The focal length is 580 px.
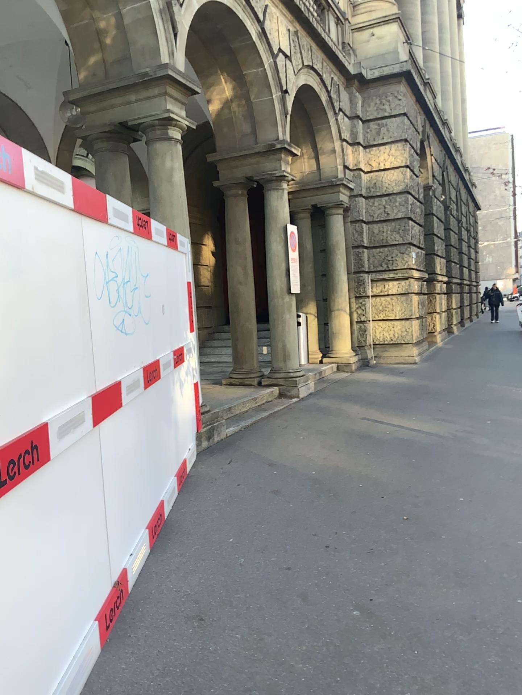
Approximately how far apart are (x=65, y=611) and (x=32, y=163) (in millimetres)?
1710

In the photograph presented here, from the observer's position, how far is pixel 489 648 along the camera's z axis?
2.49 metres

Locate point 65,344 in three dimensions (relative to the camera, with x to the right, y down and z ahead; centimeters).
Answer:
(-80, 2, 237)

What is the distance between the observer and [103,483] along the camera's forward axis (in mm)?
2793

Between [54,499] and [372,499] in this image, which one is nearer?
[54,499]

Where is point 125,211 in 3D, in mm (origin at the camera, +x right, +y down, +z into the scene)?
(-798, -759, 3414)

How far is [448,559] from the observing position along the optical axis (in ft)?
10.8

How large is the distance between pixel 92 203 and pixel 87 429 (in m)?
1.09

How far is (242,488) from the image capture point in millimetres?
4633

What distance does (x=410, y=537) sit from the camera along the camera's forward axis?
359 cm

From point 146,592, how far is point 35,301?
1780mm

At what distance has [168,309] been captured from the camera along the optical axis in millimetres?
4387

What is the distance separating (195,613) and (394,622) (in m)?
0.96

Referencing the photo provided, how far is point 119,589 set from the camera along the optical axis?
9.16ft

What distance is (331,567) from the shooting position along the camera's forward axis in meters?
3.25

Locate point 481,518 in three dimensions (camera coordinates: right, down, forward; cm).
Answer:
(147, 119, 383)

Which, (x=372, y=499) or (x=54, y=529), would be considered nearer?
(x=54, y=529)

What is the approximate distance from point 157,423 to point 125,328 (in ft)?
3.20

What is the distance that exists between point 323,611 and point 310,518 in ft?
3.74

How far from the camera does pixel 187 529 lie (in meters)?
3.87
